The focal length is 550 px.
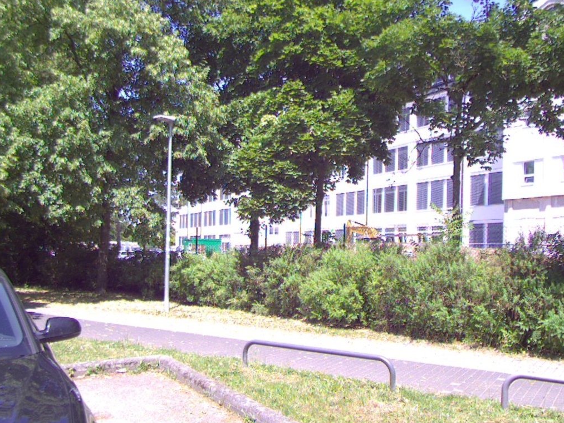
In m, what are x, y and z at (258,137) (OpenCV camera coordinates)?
(-0.56, -1.66, 13.04)

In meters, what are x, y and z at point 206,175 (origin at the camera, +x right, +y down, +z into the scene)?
(-2.23, -1.02, 16.28)

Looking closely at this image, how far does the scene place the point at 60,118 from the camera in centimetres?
1540

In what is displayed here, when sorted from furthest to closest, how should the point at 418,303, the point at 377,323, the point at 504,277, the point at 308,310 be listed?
the point at 308,310 > the point at 377,323 > the point at 418,303 > the point at 504,277

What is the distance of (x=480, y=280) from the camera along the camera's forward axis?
932 cm

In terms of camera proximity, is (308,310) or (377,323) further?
(308,310)

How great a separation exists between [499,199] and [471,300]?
4162 cm

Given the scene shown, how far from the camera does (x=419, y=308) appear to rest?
9905mm

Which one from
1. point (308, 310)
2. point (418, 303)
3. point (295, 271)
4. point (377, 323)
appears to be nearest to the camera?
point (418, 303)

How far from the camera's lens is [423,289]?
986 centimetres

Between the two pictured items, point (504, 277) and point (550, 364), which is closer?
point (550, 364)

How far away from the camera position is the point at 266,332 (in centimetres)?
974

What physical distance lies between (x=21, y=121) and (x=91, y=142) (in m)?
1.98

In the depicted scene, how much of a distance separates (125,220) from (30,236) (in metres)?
10.2

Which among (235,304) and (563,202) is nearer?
(235,304)

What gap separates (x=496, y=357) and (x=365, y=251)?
13.6 feet

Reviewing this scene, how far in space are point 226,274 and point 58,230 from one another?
39.6 ft

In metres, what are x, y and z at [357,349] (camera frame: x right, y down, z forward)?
(1.15, 2.03, 8.28)

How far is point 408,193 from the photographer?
56857 mm

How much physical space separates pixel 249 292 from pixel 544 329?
22.2ft

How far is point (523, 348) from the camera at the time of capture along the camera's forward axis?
8776 mm

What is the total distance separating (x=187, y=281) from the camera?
14786 millimetres

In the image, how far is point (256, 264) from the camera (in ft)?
44.4
